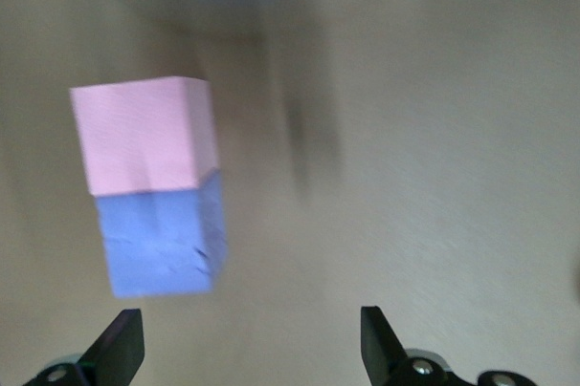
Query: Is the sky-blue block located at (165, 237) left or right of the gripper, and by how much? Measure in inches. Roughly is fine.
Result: Left by 2 inches
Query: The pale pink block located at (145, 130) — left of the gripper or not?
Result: Yep
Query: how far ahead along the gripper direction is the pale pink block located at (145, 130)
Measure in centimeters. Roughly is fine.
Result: 4 centimeters
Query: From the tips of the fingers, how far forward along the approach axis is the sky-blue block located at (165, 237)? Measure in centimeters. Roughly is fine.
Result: 5 centimeters
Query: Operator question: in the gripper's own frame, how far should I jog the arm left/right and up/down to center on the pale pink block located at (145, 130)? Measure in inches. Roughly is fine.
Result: Left by 2 inches; up by 3 inches
